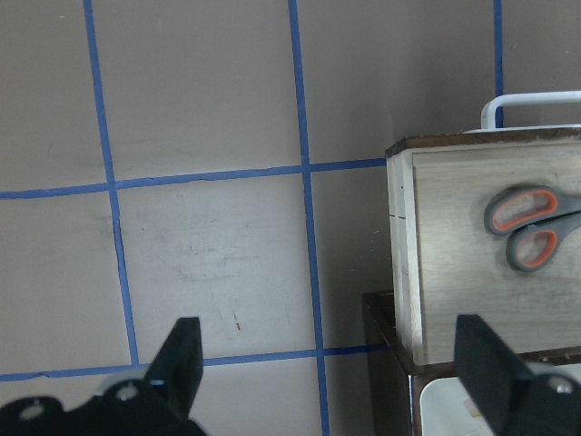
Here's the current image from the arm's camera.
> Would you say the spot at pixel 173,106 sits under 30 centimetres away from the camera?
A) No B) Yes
A
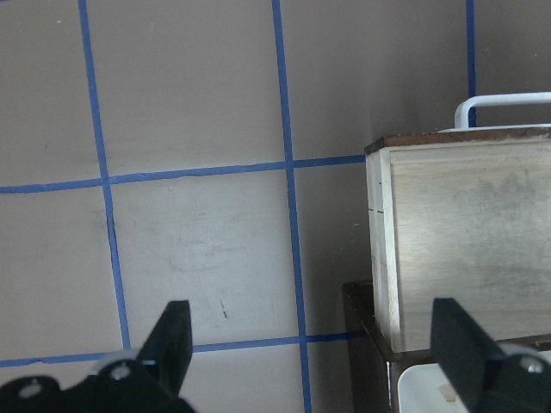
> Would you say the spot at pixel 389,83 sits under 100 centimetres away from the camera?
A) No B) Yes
B
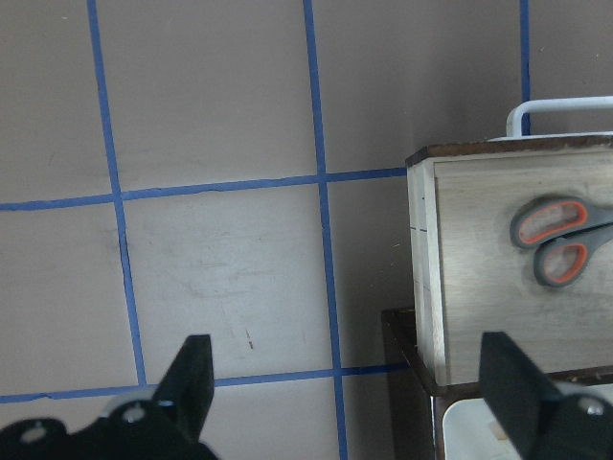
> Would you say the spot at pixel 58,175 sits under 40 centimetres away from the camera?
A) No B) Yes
A
